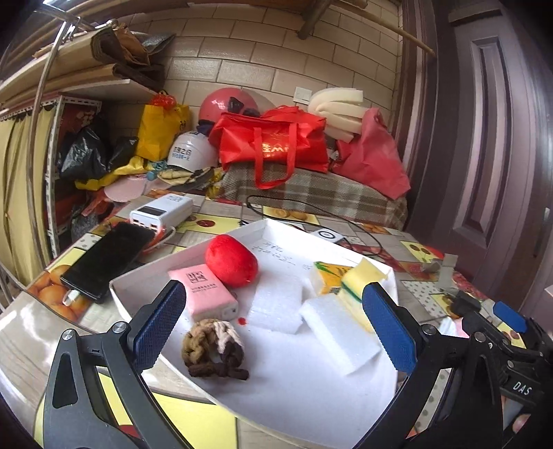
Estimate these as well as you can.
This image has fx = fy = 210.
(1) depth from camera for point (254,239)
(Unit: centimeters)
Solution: 36.8cm
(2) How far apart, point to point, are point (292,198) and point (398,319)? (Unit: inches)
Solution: 26.1in
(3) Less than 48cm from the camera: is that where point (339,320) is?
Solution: yes
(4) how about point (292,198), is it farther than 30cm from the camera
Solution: yes
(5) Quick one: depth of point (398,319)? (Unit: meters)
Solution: 0.071m
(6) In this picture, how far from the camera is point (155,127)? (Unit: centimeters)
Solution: 62.9cm
